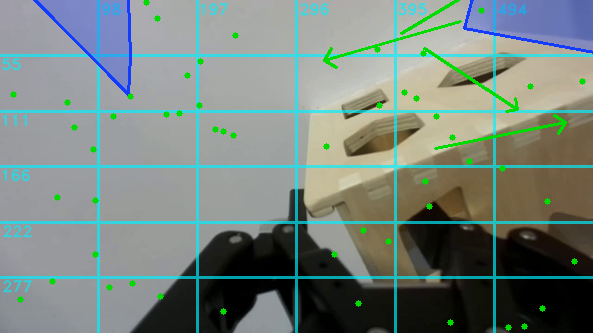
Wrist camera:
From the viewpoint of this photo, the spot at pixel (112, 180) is 30.4cm away.
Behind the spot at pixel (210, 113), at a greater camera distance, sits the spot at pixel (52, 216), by 5.3cm.
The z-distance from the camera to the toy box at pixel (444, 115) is 15.9cm.
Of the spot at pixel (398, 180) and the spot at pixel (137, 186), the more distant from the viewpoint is the spot at pixel (137, 186).
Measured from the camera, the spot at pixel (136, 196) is 31.0cm away.
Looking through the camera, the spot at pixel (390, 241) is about 14.7cm away.
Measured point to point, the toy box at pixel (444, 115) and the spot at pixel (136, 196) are 26.8cm apart.
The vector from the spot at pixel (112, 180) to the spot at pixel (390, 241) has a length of 26.0cm.
